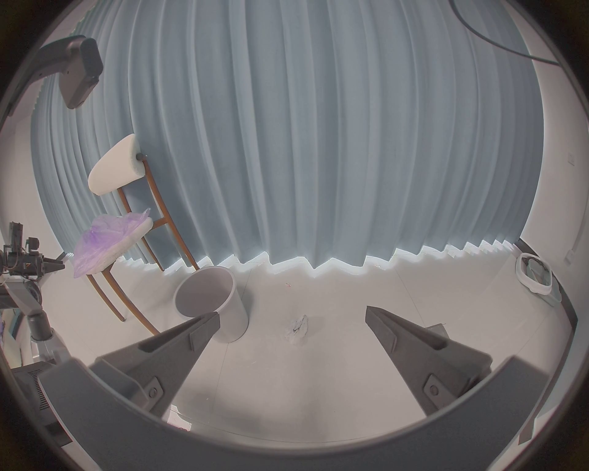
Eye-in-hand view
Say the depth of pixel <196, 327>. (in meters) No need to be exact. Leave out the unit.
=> 0.07
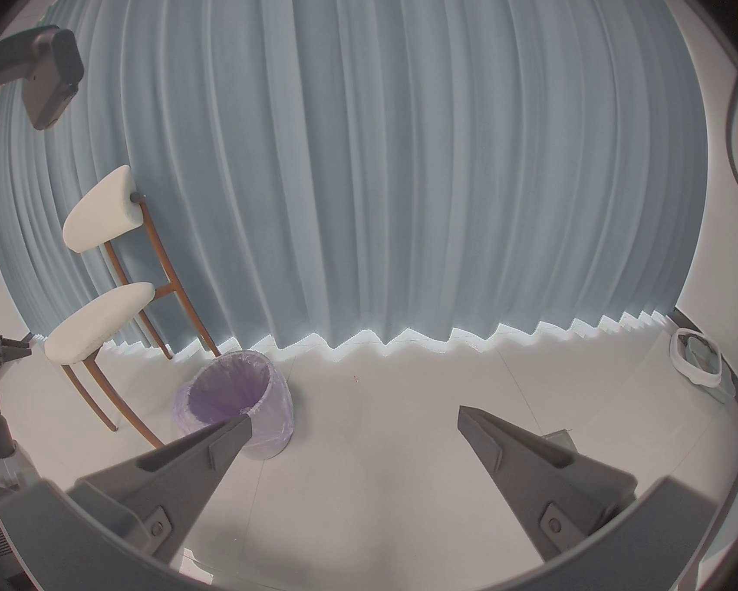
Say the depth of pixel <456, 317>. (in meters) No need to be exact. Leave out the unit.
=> 0.82
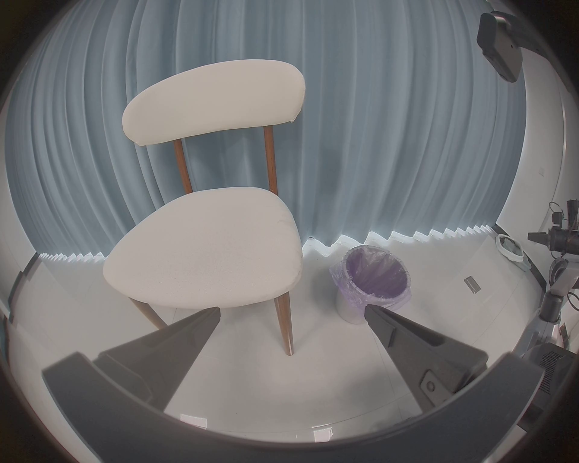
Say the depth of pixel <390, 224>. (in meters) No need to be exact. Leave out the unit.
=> 0.86
